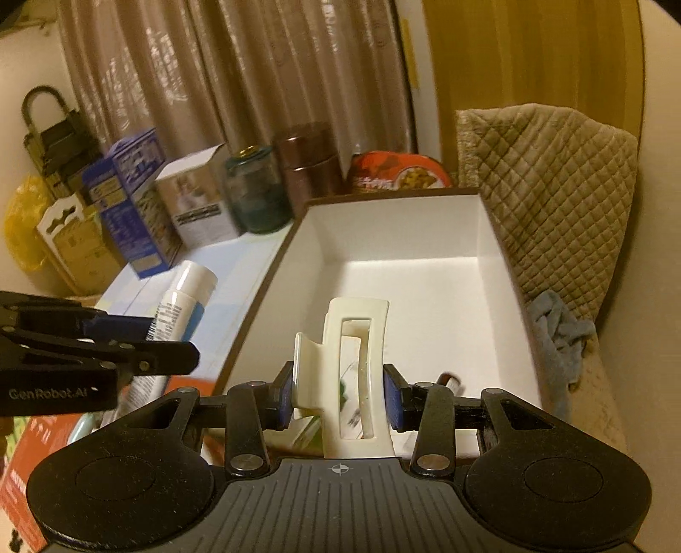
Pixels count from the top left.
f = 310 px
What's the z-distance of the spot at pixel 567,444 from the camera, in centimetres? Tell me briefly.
Measured from the camera, the spot at pixel 567,444 is 5.3 cm away.
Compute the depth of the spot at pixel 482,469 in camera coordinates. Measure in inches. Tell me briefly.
The camera sees the spot at pixel 482,469 at a depth of 2.0 in.
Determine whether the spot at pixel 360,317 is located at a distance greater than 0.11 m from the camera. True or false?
True
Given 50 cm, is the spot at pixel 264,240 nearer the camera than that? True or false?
False
